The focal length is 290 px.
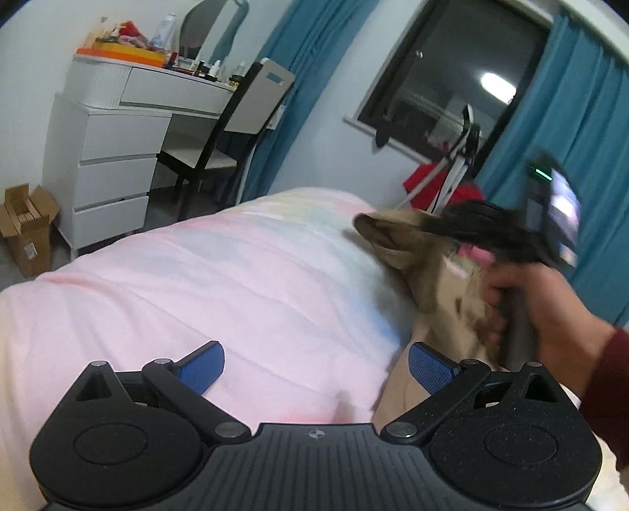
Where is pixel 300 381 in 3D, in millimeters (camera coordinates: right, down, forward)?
(-12, 79, 204)

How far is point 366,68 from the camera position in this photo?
4.835 ft

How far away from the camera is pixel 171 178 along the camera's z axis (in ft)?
4.899

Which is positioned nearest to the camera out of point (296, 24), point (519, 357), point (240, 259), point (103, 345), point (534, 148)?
point (103, 345)

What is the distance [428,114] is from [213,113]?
4.171 feet

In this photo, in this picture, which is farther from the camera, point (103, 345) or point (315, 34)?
point (315, 34)

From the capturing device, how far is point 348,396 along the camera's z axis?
21.1cm

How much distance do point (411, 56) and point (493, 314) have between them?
1925 millimetres

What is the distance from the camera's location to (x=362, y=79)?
151.0 cm

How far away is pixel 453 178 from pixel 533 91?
3.105 feet

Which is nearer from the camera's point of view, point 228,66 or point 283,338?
point 283,338

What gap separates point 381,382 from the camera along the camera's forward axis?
0.239m

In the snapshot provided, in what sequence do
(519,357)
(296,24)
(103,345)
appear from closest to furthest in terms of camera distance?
(103,345)
(519,357)
(296,24)

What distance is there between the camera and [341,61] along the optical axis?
4.895 feet

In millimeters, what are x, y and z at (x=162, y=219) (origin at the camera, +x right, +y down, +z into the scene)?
(-786, -276, 1334)

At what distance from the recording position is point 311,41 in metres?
1.385

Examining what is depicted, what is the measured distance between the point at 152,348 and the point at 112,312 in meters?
0.042

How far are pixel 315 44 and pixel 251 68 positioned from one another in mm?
835

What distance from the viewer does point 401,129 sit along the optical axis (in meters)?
1.586

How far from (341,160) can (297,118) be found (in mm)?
394

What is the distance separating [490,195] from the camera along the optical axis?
1383 mm

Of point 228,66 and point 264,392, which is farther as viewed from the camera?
point 228,66

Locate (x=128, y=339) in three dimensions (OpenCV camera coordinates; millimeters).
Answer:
(-124, 43, 161)
